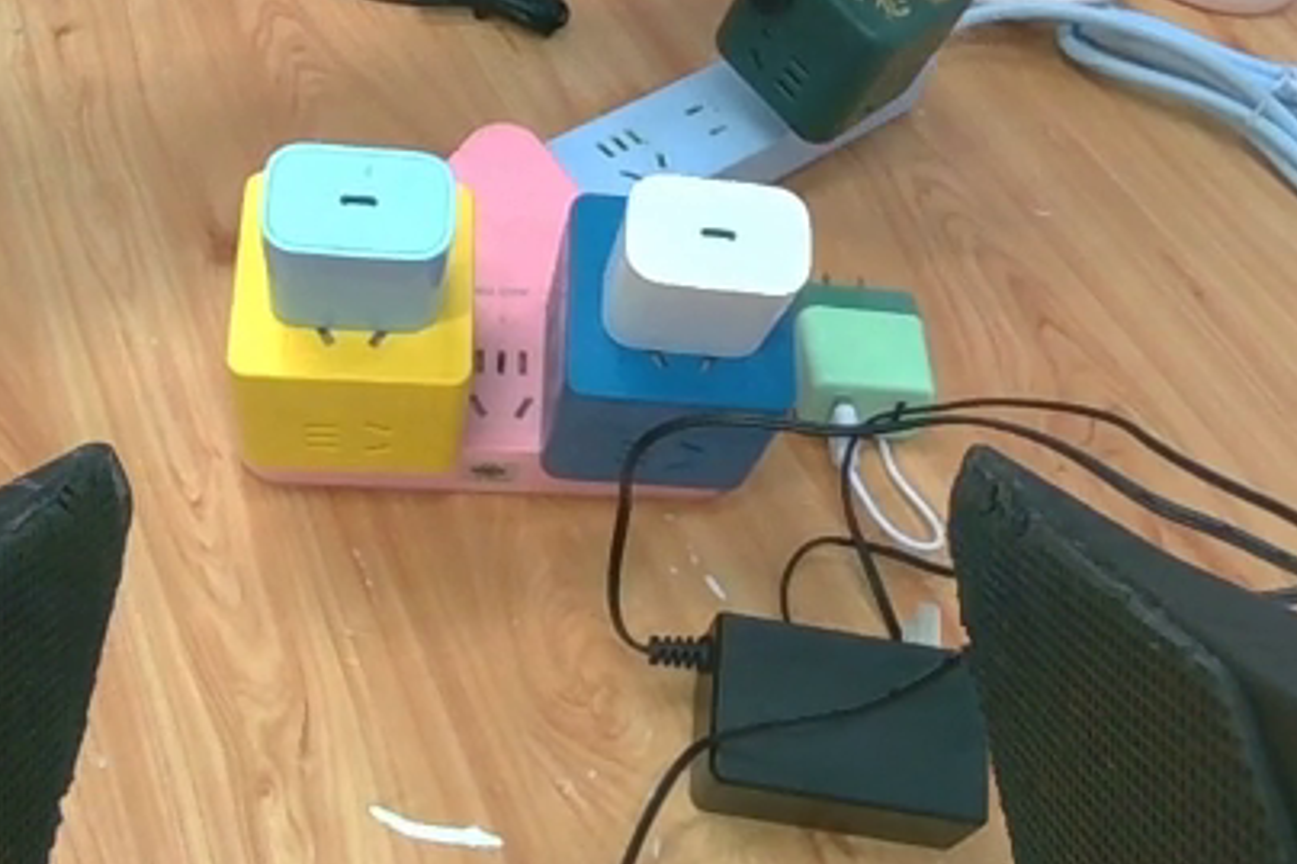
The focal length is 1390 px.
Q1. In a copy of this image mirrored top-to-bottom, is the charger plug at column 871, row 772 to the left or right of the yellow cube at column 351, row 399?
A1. right

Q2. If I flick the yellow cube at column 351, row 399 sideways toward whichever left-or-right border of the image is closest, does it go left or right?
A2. left

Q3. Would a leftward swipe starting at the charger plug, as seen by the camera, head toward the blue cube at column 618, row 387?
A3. yes

